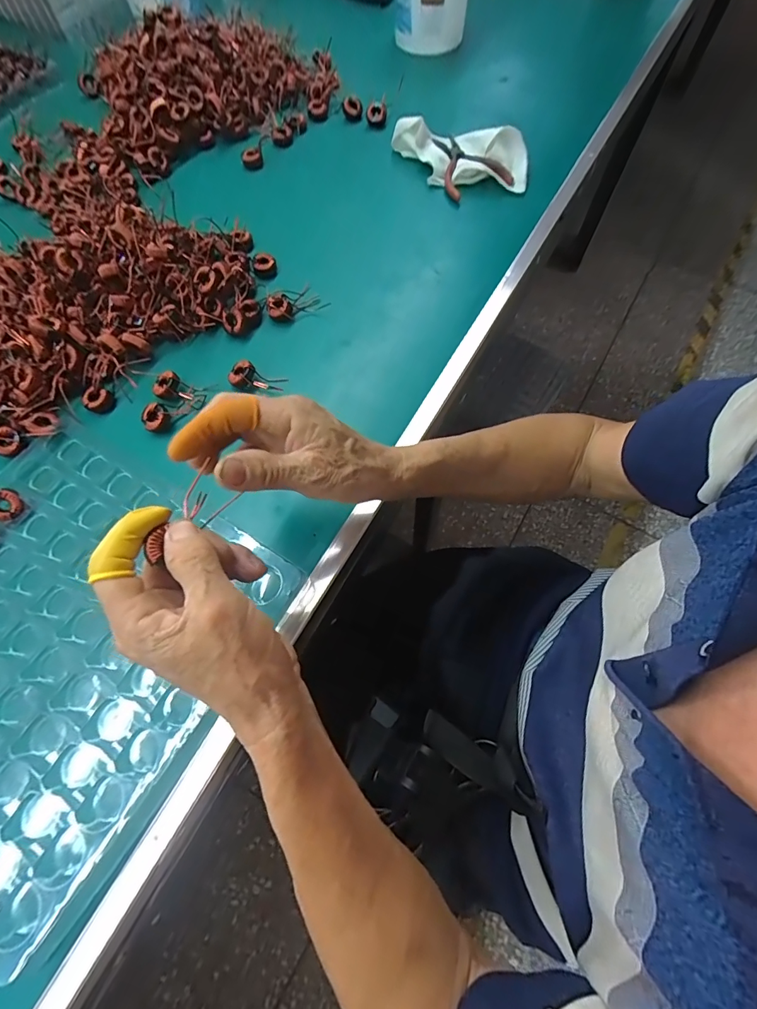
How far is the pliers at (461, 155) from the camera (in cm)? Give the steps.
Opposite edges: (435, 136), (457, 203)
True size across the line of sight ≈ 9.1 cm
Size in the image = sqrt((457 - 435)^2 + (203 - 136)^2) = 71 px
Focal length ≈ 420 px
Depth = focal length * true size / size in the image = 420 * 9.1 / 71 = 53.8 cm
